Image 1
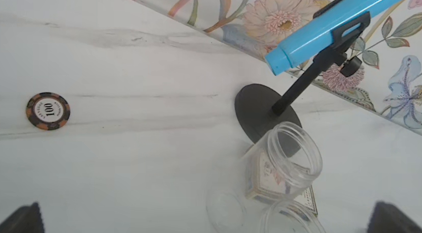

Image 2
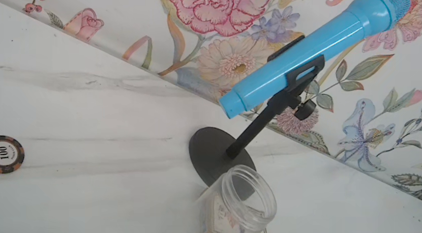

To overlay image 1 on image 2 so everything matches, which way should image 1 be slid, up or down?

down

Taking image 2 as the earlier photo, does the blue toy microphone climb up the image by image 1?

yes

